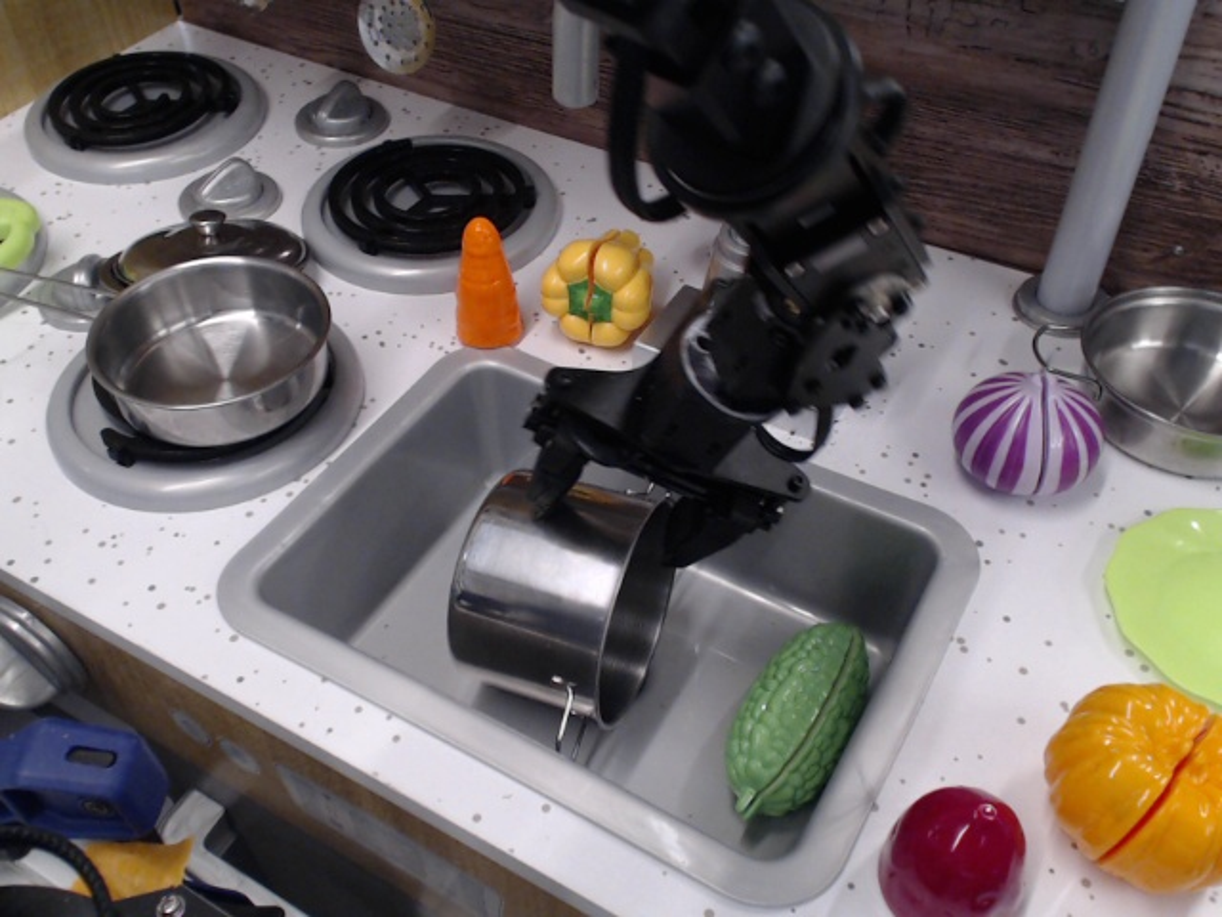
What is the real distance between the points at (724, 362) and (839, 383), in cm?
3.6
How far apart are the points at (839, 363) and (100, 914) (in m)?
0.237
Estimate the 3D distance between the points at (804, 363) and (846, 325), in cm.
1.9
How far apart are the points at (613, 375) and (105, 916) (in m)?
0.228
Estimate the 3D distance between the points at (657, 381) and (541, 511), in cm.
7.3
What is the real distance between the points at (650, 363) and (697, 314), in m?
0.033
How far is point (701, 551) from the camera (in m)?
0.440
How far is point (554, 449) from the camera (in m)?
0.405
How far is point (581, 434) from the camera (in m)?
0.406
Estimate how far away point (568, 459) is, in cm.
40.7
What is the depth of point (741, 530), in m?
0.422
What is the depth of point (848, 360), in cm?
33.9
